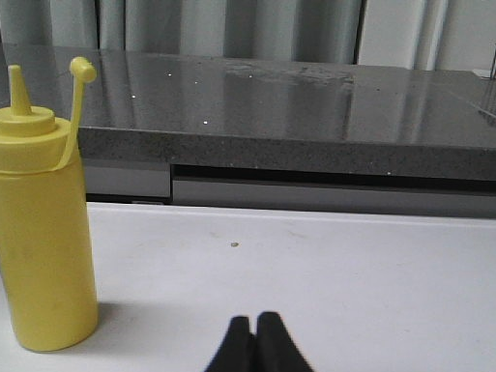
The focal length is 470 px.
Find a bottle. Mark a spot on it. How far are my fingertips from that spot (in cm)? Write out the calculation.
Where the fingertips would meet: pixel (267, 351), depth ≈ 11.7 cm
Bottle: pixel (28, 158), depth ≈ 29.2 cm
Ahead = object depth − fingertip depth = 29.2 − 11.7 = 17.5 cm
Right of the fingertips ≈ -14.1 cm
Down from the fingertips ≈ -7.0 cm
Distance = √(ahead² + right² + down²) = √(17.5² + (-14.1)² + (-7.0)²) = 23.5 cm
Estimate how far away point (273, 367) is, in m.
0.087
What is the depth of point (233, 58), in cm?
108.4
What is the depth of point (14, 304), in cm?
34.4
